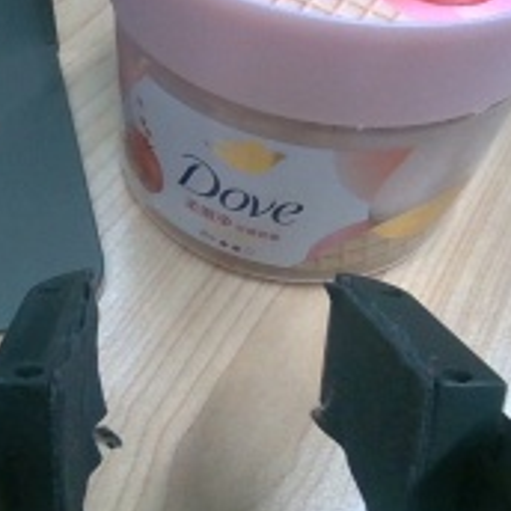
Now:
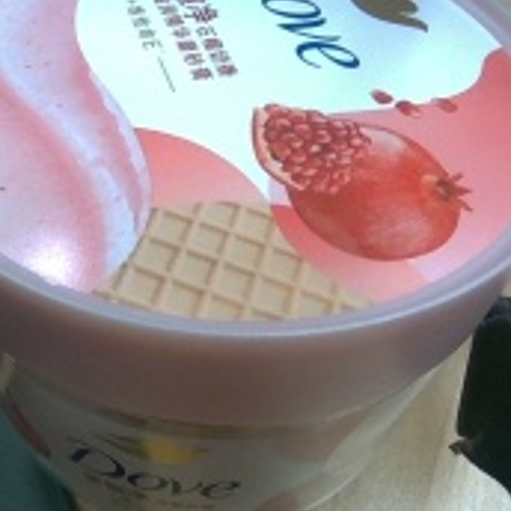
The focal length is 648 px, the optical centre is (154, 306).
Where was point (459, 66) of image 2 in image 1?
out of view
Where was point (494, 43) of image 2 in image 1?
out of view
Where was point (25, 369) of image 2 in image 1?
on the gripper
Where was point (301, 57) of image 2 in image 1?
out of view
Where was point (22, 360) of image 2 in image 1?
on the gripper
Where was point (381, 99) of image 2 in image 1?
out of view
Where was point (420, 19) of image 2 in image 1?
out of view
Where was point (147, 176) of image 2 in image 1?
out of view
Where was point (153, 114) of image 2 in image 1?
out of view
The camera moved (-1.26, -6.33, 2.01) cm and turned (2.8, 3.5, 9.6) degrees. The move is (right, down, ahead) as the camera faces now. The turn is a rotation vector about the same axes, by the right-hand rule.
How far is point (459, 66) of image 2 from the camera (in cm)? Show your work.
In image 1: out of view, so can't triangulate
Estimated depth ≈ 8.3 cm
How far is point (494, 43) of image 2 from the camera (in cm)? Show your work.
In image 1: out of view, so can't triangulate
Estimated depth ≈ 8.6 cm
